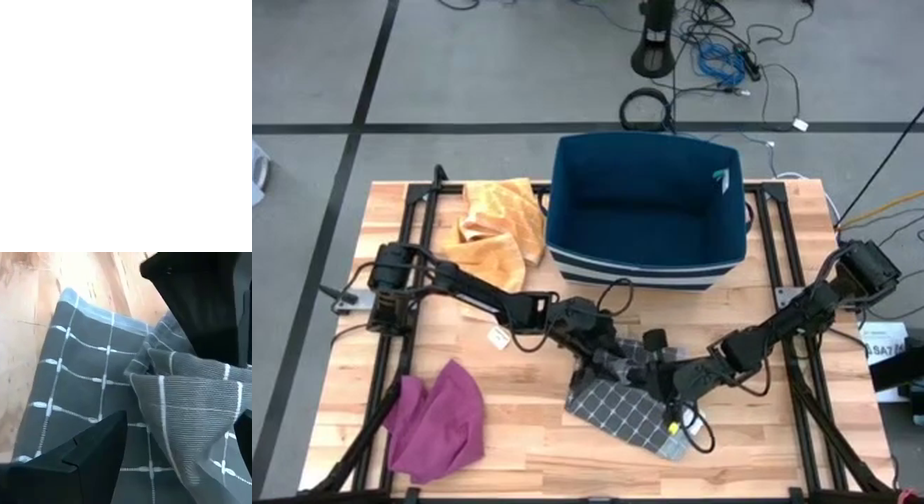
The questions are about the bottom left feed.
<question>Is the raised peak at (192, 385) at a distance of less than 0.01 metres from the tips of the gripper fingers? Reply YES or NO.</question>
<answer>NO.</answer>
